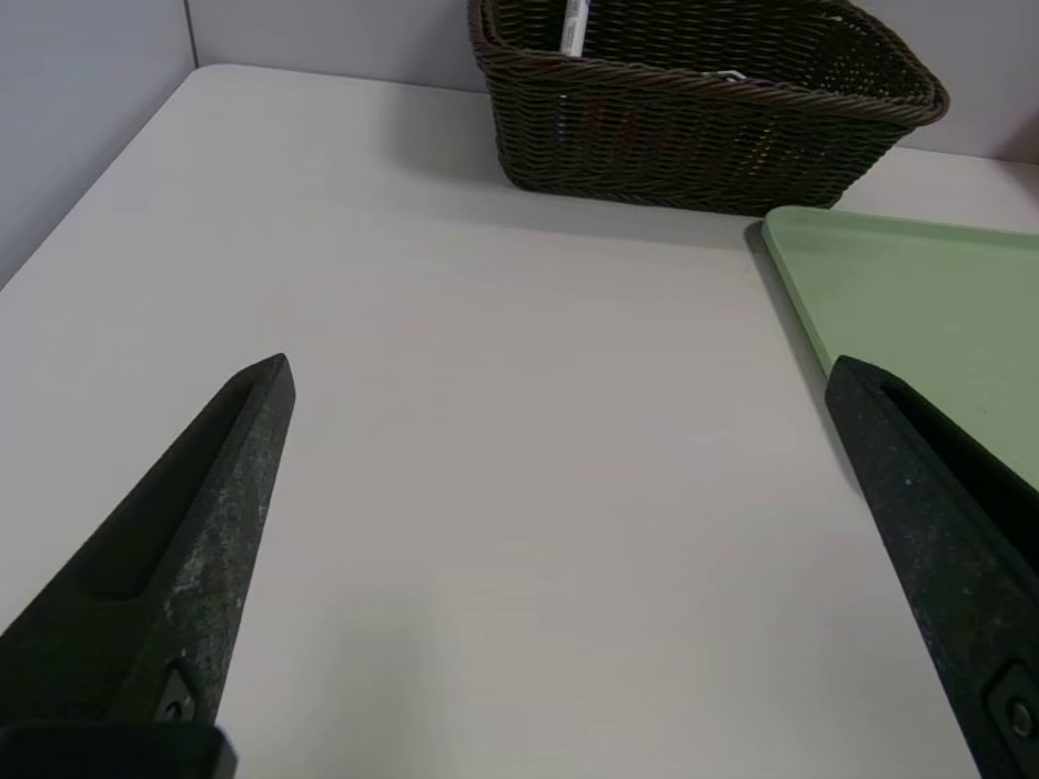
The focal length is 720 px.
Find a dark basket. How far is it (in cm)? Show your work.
Location: (703, 133)
Endpoints: (492, 108), (948, 108)
Size in the image = 948 - 492 = 456 px
Physical size: about 27.0 cm
Distance = focal length * physical size / size in the image = 720 * 27.0 / 456 = 42.6 cm
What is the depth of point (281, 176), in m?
0.469
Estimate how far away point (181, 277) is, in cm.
38.3
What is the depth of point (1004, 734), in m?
0.077
